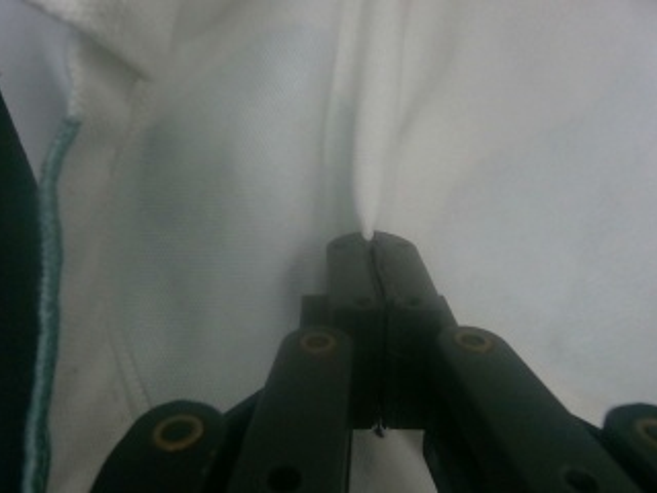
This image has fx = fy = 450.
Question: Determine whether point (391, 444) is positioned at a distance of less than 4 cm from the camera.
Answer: no

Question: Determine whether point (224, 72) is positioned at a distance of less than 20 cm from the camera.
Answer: yes

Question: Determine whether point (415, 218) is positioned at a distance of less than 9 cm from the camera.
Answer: no

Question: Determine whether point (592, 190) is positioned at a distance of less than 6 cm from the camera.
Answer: no

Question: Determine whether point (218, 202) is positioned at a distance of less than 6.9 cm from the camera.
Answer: no

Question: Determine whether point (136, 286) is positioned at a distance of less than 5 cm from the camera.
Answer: no

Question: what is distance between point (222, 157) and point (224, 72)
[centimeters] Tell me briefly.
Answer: Measured in 3D, the distance from point (222, 157) to point (224, 72) is 2.4 cm.

